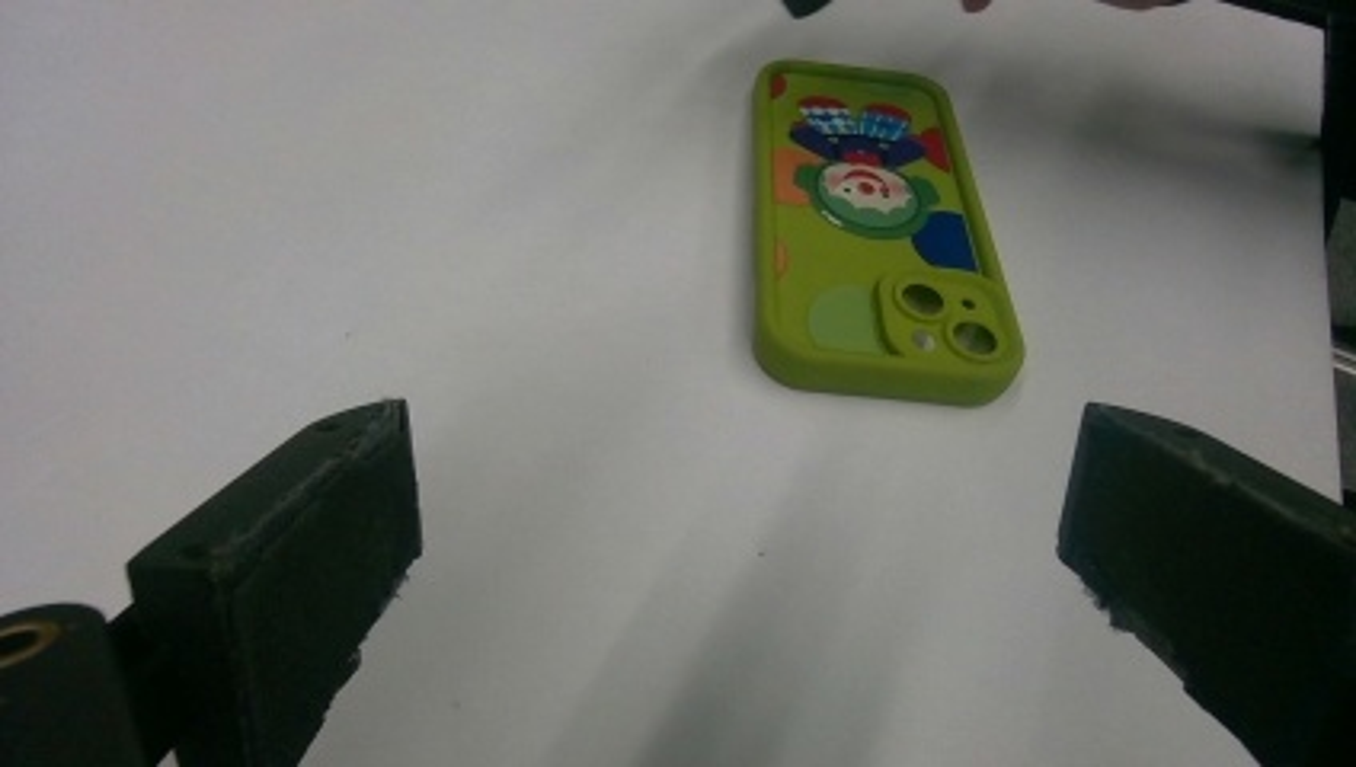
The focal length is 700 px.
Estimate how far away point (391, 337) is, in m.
0.193
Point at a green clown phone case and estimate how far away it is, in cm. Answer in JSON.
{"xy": [887, 317], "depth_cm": 19.5}
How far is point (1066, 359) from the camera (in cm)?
21.0
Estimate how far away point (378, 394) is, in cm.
18.1
